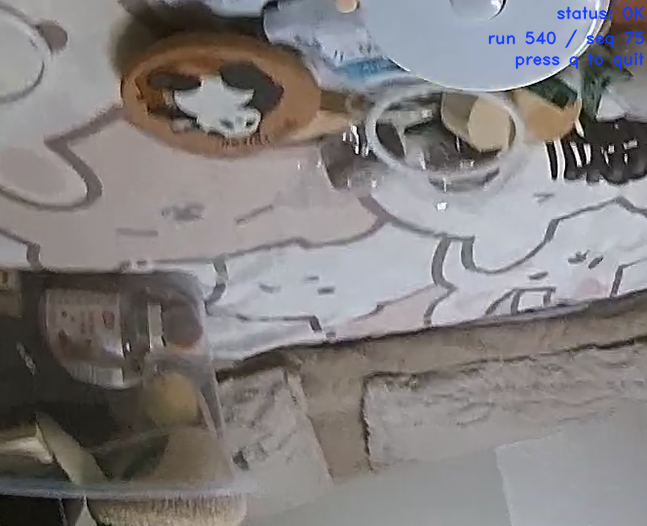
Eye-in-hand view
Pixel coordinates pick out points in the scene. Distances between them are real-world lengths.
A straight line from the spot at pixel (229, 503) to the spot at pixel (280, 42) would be 42.3 cm long.
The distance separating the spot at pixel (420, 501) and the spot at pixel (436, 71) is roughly 128.3 cm.
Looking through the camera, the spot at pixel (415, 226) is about 51.5 cm away.
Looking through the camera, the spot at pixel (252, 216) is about 46.4 cm away.
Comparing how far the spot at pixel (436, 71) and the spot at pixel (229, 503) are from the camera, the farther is the spot at pixel (229, 503).
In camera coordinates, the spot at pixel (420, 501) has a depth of 125.6 cm.
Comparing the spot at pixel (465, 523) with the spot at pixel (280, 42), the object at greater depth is the spot at pixel (465, 523).
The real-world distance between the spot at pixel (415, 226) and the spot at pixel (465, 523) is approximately 97.6 cm.
